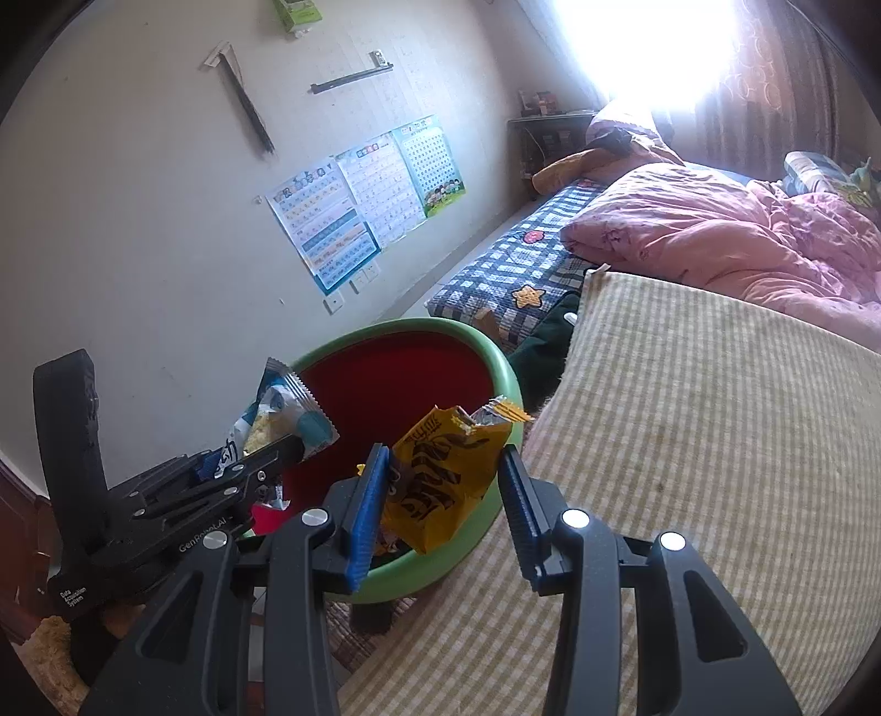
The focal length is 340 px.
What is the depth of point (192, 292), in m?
1.049
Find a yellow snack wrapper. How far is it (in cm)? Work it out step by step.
Position in the image: (445, 461)
Opposite edges: (406, 435), (485, 492)
Apparent size = √((485 - 406)² + (492 - 435)²) = 97 px
True size ≈ 3.4 cm
Distance = focal length · true size / apparent size = 340 · 3.4 / 97 = 11.9 cm
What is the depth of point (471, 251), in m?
2.119
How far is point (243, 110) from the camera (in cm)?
89.3
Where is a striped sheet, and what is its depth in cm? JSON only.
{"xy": [717, 418], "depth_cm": 18.2}
